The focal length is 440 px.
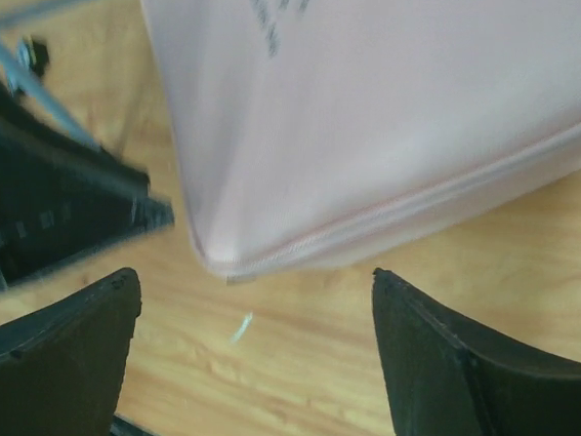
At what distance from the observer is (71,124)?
383 millimetres

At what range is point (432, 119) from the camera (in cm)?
17.6

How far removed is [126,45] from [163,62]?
0.697 ft

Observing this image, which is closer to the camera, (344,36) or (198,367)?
(344,36)

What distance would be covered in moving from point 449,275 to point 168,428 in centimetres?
26.7

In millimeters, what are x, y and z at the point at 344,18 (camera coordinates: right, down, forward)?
(24, -90, 202)

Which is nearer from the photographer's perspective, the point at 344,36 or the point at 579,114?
the point at 579,114

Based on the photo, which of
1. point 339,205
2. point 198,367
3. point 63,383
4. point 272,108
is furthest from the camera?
point 198,367

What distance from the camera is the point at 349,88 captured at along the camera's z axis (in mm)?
196

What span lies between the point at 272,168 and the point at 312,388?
0.550ft

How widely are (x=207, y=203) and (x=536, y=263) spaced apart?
0.179 metres

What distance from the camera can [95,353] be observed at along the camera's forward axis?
11.1cm

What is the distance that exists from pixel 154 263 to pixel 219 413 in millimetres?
142

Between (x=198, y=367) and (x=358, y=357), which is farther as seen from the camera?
(x=198, y=367)

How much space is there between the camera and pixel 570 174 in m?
0.235

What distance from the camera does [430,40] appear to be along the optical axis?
0.180 m

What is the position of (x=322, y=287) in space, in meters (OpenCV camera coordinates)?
(0.021, 0.048, 0.304)

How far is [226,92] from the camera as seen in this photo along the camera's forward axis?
235 millimetres

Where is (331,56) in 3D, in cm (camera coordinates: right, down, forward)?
(1.8, -7.4, 20.3)

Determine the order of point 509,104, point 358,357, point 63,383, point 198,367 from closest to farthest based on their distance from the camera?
point 63,383 < point 509,104 < point 358,357 < point 198,367

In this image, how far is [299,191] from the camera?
8.01 inches

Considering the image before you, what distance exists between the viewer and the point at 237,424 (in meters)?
0.331

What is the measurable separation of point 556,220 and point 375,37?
13.7 cm
